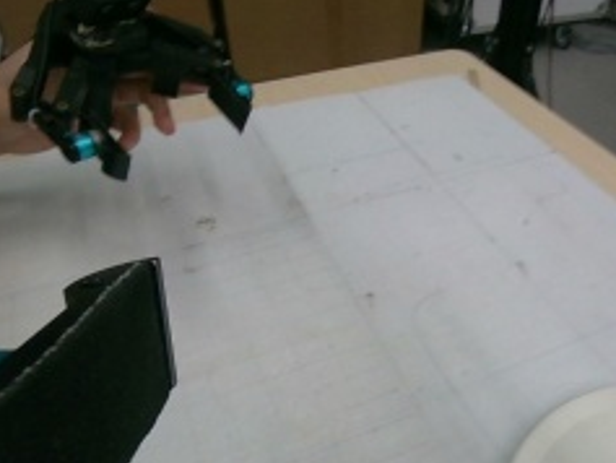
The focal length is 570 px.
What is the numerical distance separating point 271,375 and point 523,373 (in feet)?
0.517

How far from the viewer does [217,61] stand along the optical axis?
0.407 m

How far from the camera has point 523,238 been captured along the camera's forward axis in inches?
17.21

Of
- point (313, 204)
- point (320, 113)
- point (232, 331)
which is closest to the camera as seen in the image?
point (232, 331)

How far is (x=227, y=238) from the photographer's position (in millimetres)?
460

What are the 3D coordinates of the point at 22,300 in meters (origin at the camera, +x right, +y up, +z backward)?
(-0.199, -0.049, -0.421)

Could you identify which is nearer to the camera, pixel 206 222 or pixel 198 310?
pixel 198 310

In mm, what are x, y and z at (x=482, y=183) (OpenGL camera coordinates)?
(157, 43, -496)

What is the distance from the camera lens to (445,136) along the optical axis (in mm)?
561

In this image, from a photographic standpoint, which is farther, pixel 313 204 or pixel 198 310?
pixel 313 204

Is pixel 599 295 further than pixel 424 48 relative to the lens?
No

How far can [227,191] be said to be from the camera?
508mm

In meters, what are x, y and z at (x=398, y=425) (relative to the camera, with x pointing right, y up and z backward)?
(0.053, -0.112, -0.317)

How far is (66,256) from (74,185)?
0.096m

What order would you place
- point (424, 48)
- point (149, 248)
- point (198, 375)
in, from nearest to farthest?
point (198, 375) < point (149, 248) < point (424, 48)

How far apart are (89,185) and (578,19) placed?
247.1cm

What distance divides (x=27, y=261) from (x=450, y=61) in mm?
560

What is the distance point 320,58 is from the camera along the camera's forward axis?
2.092 meters

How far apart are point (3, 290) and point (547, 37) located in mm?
2498

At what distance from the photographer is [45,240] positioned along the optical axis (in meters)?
0.471

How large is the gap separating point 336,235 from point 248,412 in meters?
0.169

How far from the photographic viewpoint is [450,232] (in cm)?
44.7

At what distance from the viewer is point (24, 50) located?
1.297 feet
